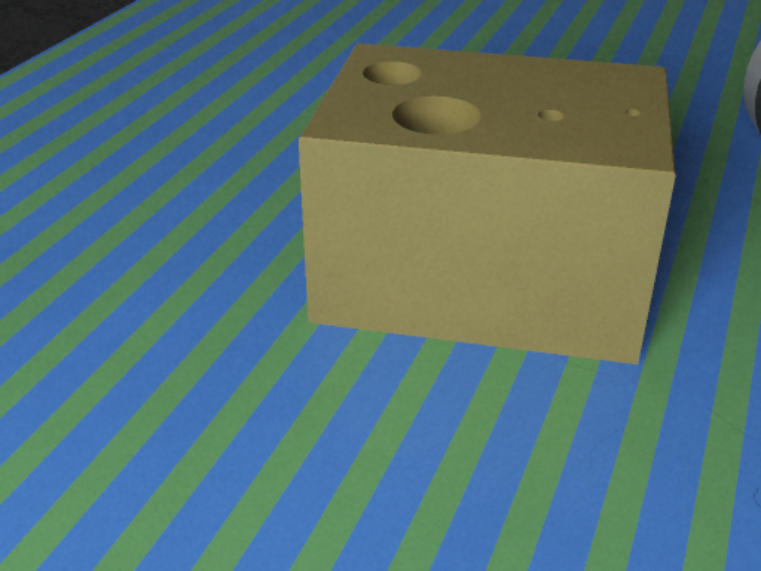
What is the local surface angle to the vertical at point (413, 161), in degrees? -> 0 deg
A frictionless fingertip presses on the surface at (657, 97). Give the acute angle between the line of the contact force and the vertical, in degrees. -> 0 deg
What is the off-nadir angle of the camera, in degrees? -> 55 deg
